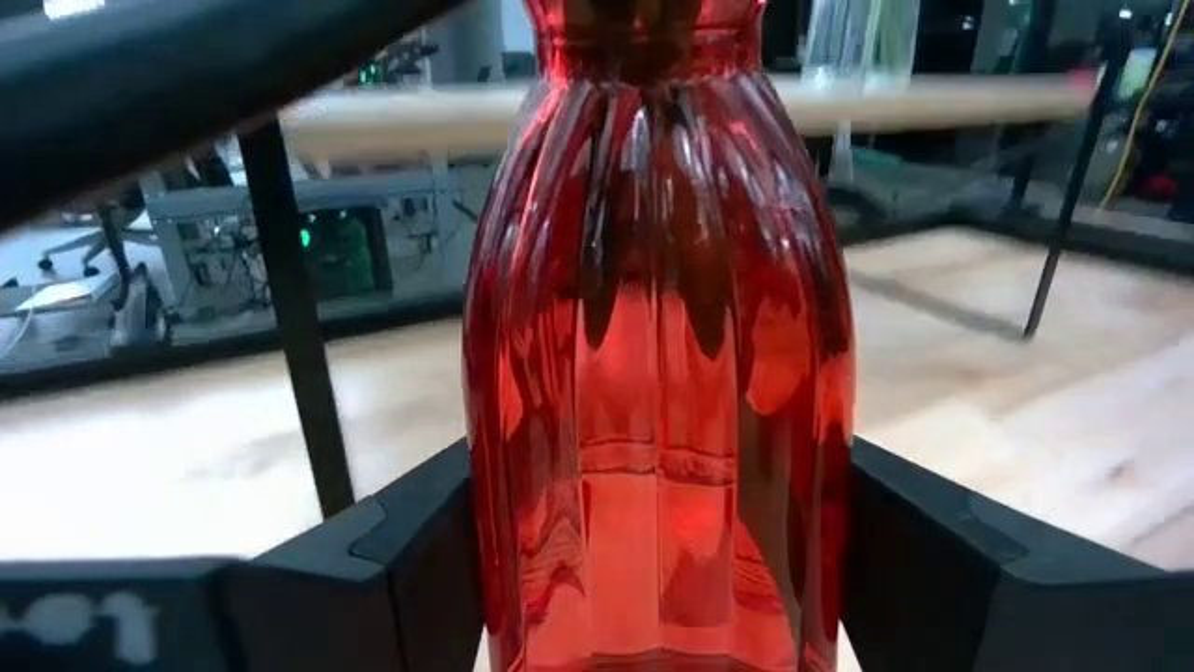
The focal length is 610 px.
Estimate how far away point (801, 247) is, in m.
0.073
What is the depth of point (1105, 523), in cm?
22.4
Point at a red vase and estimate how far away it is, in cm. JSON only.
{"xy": [661, 336], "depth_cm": 7.4}
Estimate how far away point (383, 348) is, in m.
0.373
